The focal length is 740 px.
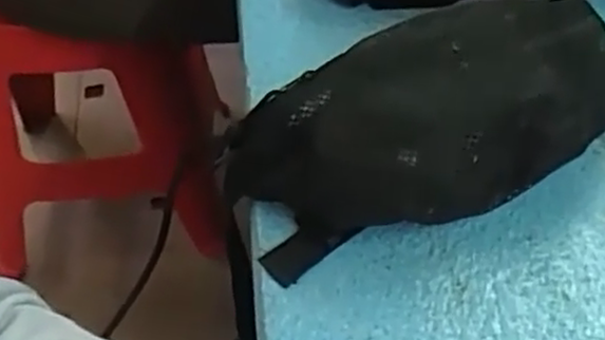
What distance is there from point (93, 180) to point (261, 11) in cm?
59.8

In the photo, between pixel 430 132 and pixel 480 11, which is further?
pixel 480 11

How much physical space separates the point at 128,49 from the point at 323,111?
60.6 cm

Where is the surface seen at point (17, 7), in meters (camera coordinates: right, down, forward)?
(-0.330, -0.194, 0.934)

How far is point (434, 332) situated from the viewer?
0.407 metres

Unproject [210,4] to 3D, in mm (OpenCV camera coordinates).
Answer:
(-110, -205, 933)

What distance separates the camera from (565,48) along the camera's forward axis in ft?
1.503

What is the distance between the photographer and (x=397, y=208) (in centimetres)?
41.2

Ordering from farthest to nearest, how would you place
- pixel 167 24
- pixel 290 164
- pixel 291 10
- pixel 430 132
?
pixel 167 24
pixel 291 10
pixel 290 164
pixel 430 132

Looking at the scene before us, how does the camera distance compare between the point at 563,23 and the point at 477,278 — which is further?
the point at 563,23

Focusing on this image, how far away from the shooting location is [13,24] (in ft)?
3.093

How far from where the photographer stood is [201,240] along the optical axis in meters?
1.199

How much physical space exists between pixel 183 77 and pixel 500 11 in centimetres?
59.4

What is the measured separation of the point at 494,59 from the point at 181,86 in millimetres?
637

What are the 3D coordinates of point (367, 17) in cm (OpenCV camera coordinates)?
(5.2, -12.0, 57.8)

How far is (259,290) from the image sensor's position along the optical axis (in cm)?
42.8

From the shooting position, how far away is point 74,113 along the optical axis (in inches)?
59.72

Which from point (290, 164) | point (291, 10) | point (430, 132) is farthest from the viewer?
point (291, 10)

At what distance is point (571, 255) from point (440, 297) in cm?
8.7

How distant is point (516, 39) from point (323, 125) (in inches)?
5.24

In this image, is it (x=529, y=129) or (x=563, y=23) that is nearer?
(x=529, y=129)

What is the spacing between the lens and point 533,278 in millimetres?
425

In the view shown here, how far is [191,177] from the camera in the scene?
3.561 feet
